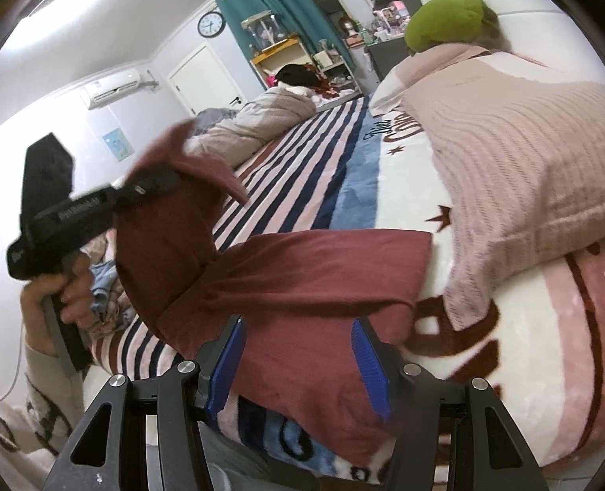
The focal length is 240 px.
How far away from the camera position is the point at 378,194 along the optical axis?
33.0 cm

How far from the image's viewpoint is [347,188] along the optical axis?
1.286 feet

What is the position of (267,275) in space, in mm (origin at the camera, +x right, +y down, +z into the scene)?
(-35, 30, 241)

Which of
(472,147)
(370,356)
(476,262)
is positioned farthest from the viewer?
(472,147)

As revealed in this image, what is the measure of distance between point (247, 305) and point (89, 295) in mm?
156

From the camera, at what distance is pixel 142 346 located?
31.5 cm

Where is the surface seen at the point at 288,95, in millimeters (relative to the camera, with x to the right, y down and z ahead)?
(-67, -770, 1081)

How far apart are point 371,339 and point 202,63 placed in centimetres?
376.4

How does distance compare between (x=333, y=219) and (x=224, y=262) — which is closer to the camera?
(x=224, y=262)

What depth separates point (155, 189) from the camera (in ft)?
0.575

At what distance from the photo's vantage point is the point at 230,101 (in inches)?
113.04

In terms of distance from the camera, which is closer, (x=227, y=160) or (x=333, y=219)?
(x=333, y=219)

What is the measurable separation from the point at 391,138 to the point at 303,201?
251 mm

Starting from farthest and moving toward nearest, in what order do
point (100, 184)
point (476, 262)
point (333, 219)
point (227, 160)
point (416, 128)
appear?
point (100, 184) > point (227, 160) > point (416, 128) > point (333, 219) > point (476, 262)

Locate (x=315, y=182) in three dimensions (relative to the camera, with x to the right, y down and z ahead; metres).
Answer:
(0.026, -0.126, 0.477)

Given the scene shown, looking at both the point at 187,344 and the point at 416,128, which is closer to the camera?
the point at 187,344

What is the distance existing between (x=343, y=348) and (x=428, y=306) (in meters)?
0.076

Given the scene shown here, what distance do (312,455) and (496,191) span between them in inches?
9.63

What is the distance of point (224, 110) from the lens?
3.401 feet

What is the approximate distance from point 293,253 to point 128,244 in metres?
0.166

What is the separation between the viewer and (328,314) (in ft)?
0.573

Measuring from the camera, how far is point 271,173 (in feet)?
2.261

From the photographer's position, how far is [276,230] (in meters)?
0.391
